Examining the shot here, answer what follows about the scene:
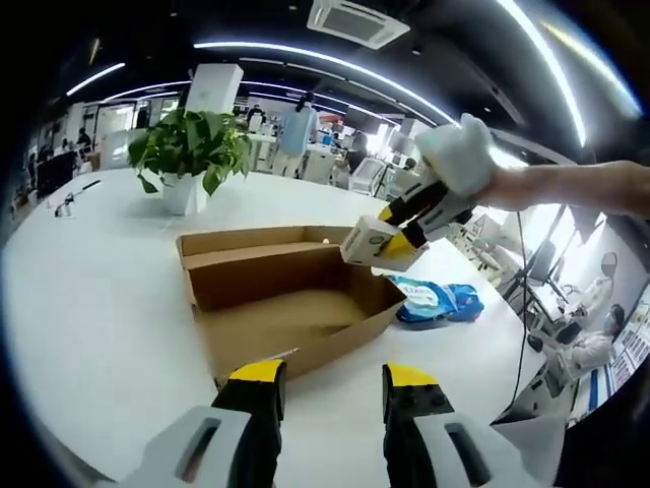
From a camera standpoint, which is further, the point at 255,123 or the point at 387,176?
the point at 255,123

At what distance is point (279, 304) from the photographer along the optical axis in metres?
0.350

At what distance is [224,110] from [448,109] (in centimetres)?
505.8

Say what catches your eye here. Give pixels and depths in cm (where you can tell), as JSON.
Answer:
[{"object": "blue packet", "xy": [439, 301], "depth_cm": 44.5}, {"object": "white table", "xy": [102, 305]}]

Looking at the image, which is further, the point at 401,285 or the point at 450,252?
the point at 450,252

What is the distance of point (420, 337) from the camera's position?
0.391 m

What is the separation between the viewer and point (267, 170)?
3103 mm

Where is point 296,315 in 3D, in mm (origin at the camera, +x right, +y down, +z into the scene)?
(-64, 83, 343)

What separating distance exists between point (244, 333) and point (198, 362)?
8.3 cm

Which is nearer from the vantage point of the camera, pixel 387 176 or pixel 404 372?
pixel 404 372

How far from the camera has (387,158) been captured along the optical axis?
3.400m

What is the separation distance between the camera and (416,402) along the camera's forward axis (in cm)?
6.7

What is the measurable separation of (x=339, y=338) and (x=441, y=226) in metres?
0.177

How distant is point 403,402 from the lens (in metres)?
0.068

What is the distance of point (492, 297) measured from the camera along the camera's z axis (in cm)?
66.5

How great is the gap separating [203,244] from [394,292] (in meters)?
0.363

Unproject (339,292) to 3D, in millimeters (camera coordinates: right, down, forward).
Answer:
(10, 53, 425)

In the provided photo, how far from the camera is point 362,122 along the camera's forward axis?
2686 mm
